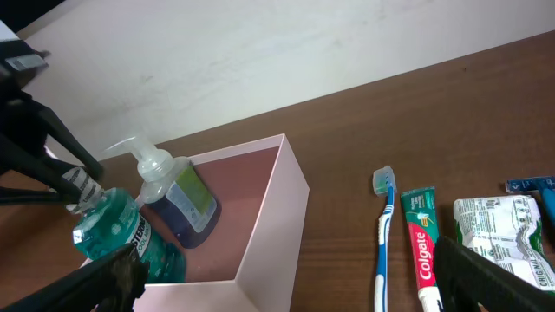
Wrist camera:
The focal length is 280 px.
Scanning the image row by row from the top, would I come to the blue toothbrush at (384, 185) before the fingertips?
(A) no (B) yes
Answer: (B) yes
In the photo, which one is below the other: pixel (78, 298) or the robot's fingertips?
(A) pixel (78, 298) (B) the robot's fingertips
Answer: (A) pixel (78, 298)
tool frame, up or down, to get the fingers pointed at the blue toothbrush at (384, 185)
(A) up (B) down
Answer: (B) down
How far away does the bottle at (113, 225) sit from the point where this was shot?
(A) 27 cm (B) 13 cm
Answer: (A) 27 cm
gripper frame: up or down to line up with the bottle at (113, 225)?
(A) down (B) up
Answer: (A) down
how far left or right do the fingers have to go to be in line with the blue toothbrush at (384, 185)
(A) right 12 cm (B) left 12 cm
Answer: (A) right 12 cm
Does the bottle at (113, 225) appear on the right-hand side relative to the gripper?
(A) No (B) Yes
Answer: (A) No
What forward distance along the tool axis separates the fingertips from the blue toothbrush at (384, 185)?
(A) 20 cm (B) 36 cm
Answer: (A) 20 cm
